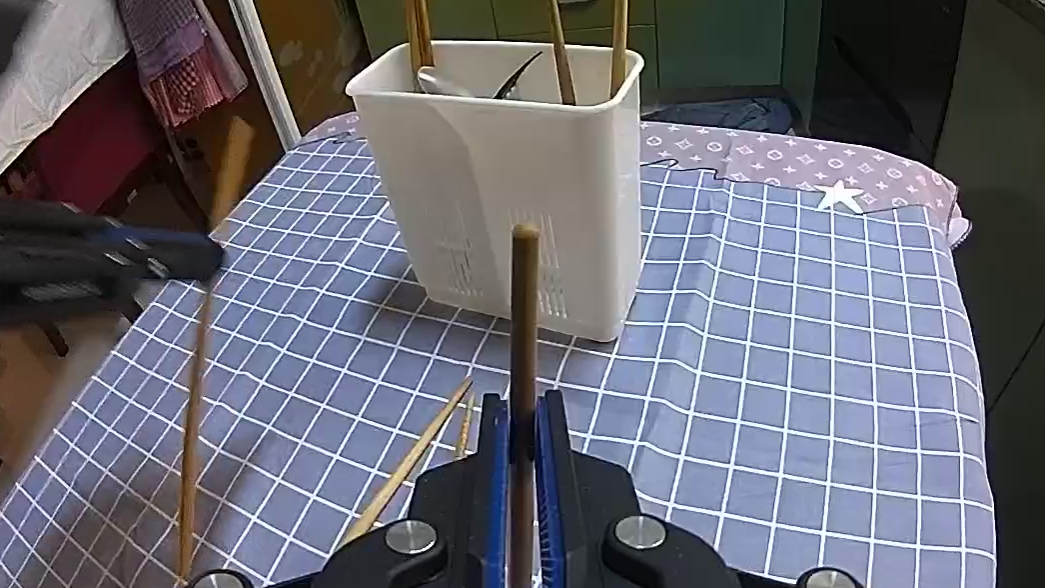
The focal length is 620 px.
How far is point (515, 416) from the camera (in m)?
0.12
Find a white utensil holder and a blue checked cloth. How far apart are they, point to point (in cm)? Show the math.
White utensil holder: pixel (469, 169), depth ≈ 30.1 cm
Blue checked cloth: pixel (785, 395), depth ≈ 31.0 cm
Gap in the image plane ≈ 20.8 cm
Depth gap = 31.0 − 30.1 = 0.9 cm
Total distance = √(gap in the image plane² + depth gap²) = √(20.8² + 0.9²) = 20.8 cm
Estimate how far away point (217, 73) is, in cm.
125.3
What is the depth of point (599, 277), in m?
0.32
